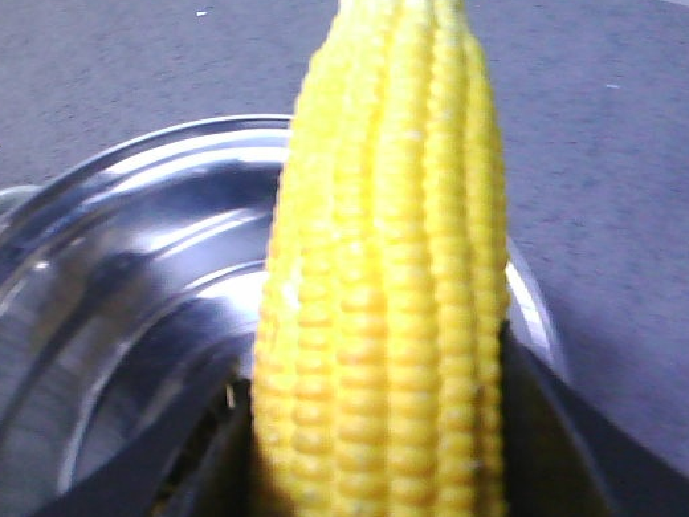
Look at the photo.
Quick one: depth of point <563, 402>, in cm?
9.2 centimeters
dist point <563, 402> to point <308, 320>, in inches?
1.5 inches
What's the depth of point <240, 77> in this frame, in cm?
51.5 centimeters
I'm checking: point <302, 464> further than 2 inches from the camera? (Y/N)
Y
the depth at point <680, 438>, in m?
0.311 meters
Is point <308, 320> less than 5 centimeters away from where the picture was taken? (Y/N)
N
